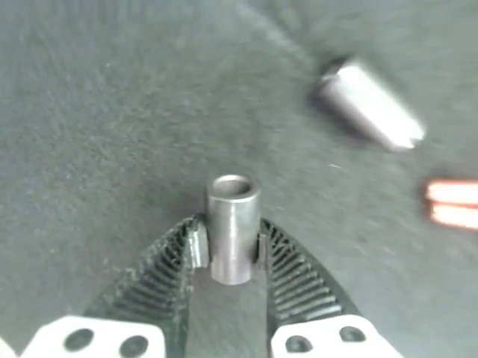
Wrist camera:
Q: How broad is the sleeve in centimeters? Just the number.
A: 1.8
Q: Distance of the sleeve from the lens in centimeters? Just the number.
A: 11.5
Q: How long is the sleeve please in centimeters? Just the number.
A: 4.1
